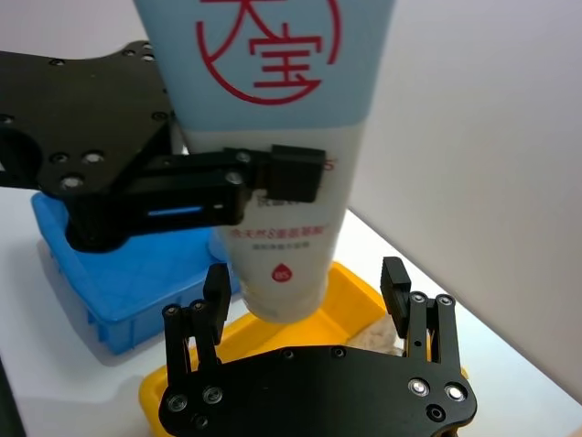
Which sits further from the lens, the spot at <469, 242> or the tube located at <282, 136>?
the spot at <469, 242>

Which would the camera see as farther away: the spot at <187, 78> or the spot at <471, 35>?
the spot at <471, 35>

What's the camera depth reading for the spot at <93, 168>, in millimetres?
106 mm

Q: distance between the spot at <471, 35> and the tube located at <282, 136>, in millimetres?
418 mm

